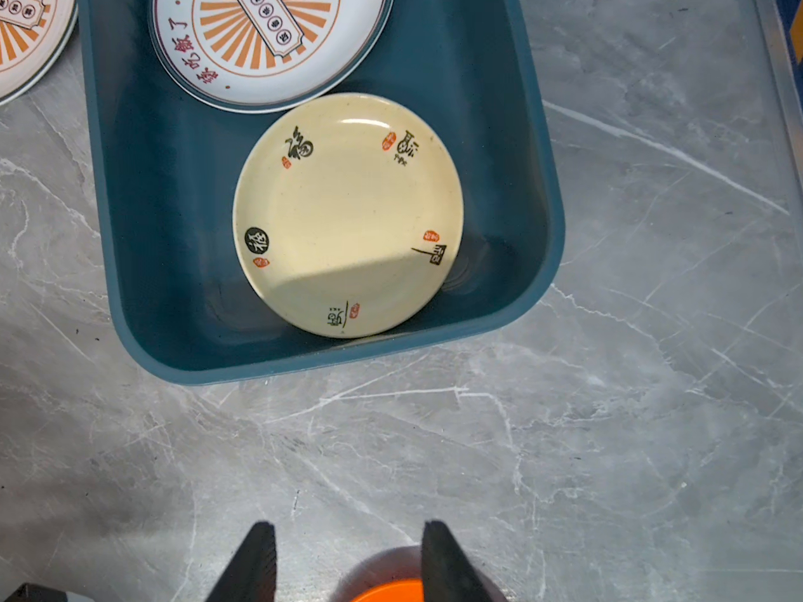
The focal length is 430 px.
The straight-line distance between the gripper tips and the white sunburst plate at (270, 8) is 32.5 cm.
To aim the arm at the cream plate at (346, 193), jog it 0.3 cm to the right and 1.6 cm up.
The side offset from the fingertips to the dark teal plastic bin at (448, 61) works out to 7.5 cm to the right.
As far as I can tell, the dark teal plastic bin is 29.9 cm from the camera.
